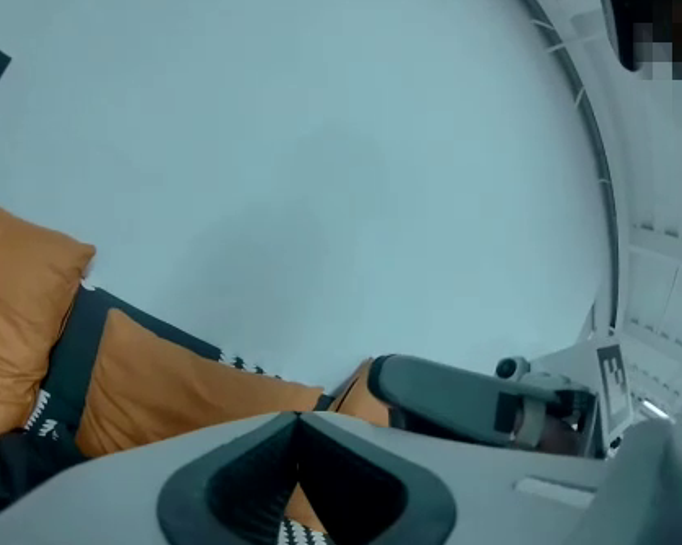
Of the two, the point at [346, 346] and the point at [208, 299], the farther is the point at [346, 346].
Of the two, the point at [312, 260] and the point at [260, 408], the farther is the point at [312, 260].
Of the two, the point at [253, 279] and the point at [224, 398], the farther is the point at [253, 279].
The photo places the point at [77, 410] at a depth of 29 centimetres.
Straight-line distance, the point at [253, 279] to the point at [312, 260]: 16 centimetres.
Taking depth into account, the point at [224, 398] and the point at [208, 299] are 25 centimetres apart.
